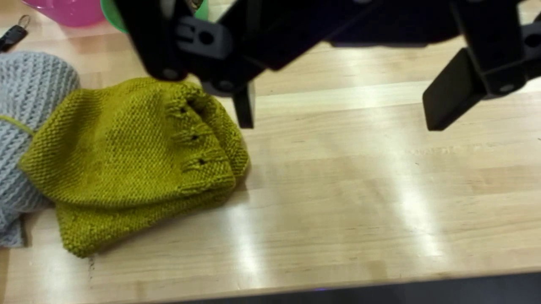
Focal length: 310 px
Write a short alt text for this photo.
A robot gripper hangs over a wooden table with a mustard-green knitted item and a grey knitted item on it.
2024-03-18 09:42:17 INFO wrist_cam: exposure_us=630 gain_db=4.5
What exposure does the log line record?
The log line records an exposure of 630 microseconds.
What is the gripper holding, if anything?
Nothing between its fingers
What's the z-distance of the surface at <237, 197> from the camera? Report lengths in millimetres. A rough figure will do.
Approximately 273 millimeters.
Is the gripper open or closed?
The gripper is open, with a gap between its two fingers.
